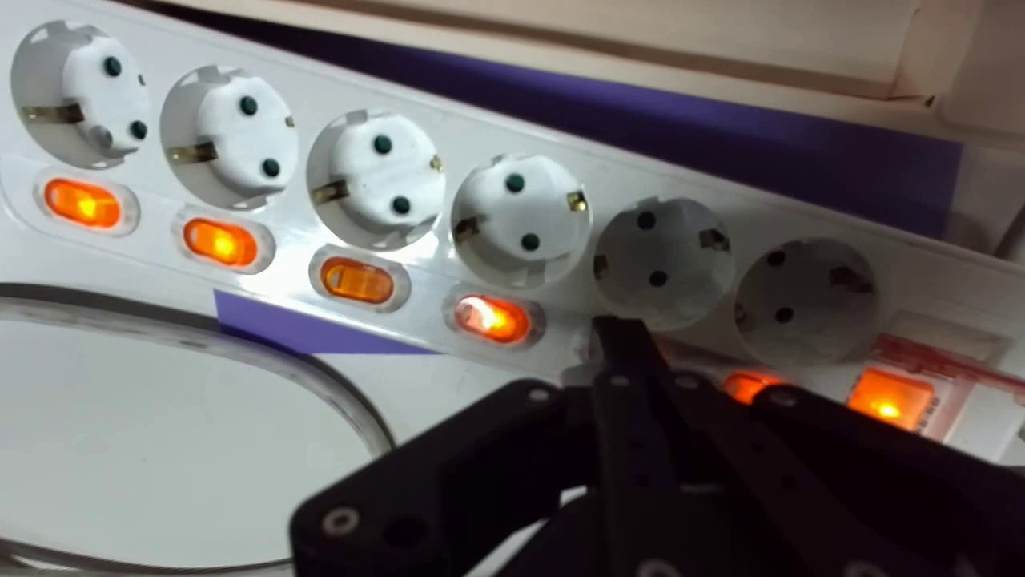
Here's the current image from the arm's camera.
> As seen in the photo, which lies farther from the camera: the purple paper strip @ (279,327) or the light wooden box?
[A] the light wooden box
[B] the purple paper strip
B
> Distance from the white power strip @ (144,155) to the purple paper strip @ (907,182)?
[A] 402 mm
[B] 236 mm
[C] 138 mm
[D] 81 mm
B
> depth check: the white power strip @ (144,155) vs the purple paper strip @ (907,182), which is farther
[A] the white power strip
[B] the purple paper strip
B
